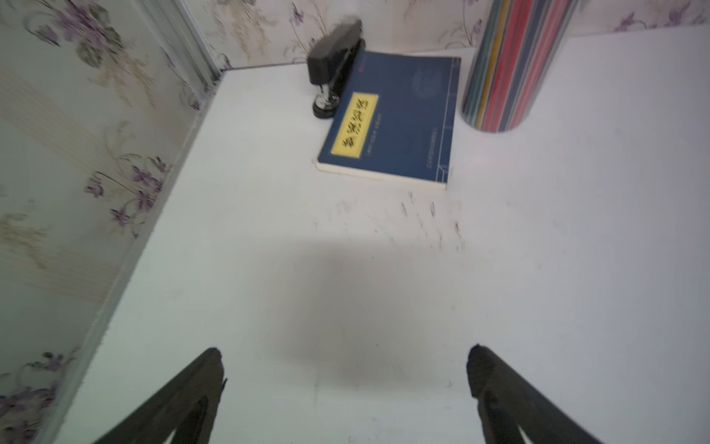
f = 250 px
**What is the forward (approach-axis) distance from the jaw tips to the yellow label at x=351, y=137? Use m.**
0.209

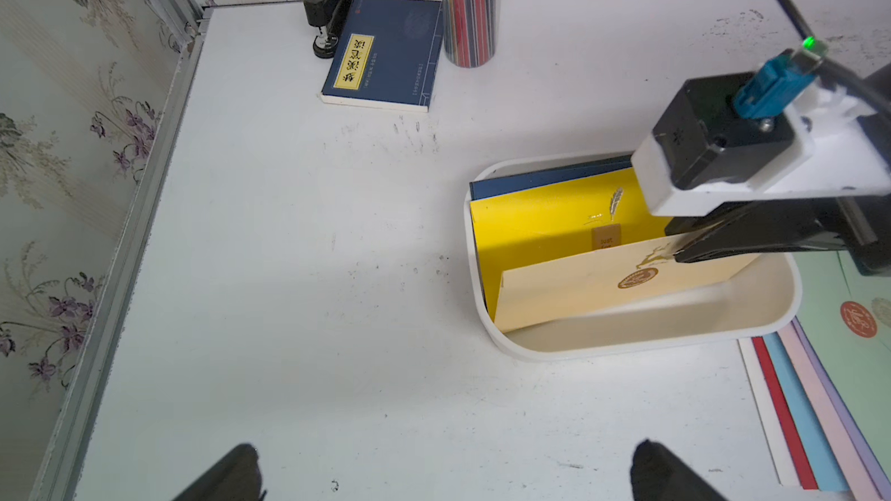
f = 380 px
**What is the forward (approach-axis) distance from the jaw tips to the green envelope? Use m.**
0.197

